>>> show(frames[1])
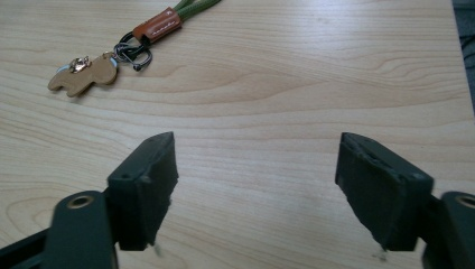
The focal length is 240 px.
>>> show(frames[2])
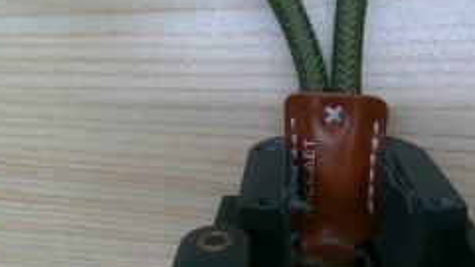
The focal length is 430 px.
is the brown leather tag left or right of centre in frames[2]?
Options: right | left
right
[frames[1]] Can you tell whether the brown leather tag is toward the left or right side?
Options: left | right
left
